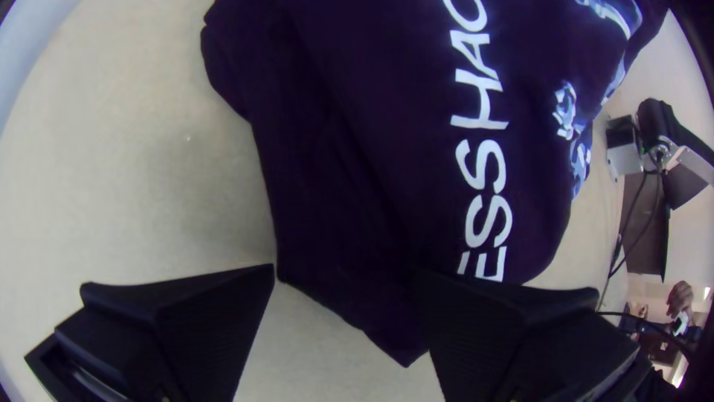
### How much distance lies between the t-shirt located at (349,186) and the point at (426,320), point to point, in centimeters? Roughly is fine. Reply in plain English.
My estimate is 6 centimetres.

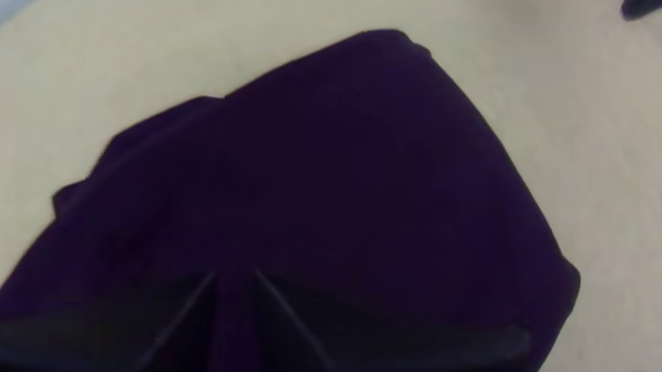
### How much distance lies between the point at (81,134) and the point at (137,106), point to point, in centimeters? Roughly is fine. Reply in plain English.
My estimate is 5 centimetres.

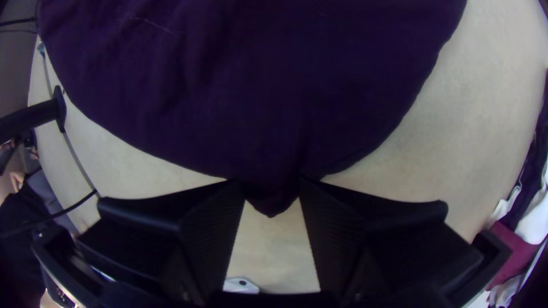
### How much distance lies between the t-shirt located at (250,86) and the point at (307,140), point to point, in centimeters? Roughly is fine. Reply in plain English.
My estimate is 4 centimetres.

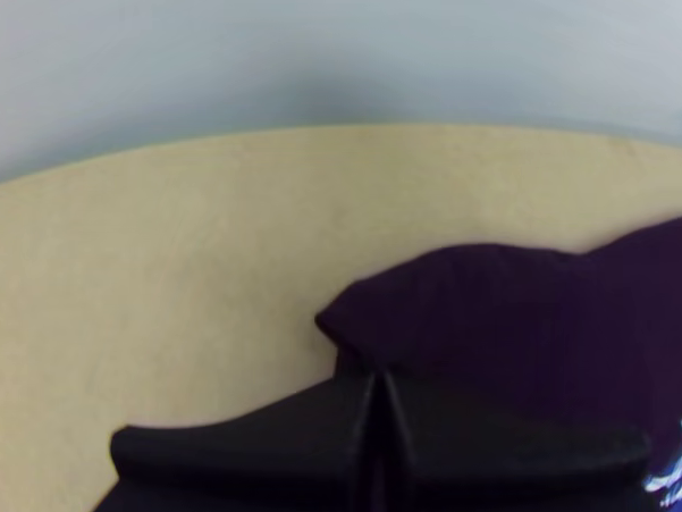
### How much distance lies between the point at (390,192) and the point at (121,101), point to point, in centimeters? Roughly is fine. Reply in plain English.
My estimate is 19 centimetres.

